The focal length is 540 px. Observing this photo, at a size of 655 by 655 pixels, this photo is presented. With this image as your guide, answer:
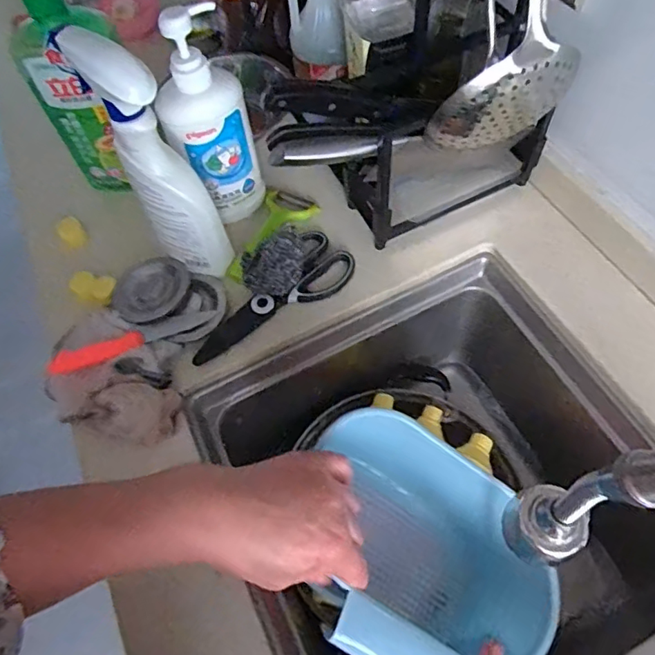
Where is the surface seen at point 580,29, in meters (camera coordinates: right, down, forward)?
(0.253, -0.300, 0.527)

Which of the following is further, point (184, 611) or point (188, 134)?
point (188, 134)

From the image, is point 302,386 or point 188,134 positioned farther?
point 302,386

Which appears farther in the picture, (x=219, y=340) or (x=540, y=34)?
(x=219, y=340)

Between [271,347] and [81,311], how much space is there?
22.0 cm

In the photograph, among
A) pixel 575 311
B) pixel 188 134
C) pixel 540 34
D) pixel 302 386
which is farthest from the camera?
pixel 302 386

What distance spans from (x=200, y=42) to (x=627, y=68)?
59.5 centimetres

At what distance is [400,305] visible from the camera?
2.051 feet

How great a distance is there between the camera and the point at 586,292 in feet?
1.93

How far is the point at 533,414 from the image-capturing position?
28.74 inches

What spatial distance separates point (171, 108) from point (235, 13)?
0.31 meters

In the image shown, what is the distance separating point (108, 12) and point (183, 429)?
27.91 inches

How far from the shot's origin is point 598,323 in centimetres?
57.5

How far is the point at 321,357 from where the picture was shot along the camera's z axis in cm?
62.3

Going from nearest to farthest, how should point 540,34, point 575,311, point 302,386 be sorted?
point 540,34 → point 575,311 → point 302,386

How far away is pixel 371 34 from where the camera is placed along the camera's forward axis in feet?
1.65

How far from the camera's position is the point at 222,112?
0.53 meters

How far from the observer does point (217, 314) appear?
0.58 metres

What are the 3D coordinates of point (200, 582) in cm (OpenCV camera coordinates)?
(-10.5, 20.9, 46.8)

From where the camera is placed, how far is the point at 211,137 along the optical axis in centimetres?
53.7

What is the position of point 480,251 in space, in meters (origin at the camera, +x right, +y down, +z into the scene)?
(0.175, -0.088, 0.623)

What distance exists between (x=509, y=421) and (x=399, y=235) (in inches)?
11.26

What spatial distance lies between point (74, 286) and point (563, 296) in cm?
53.8
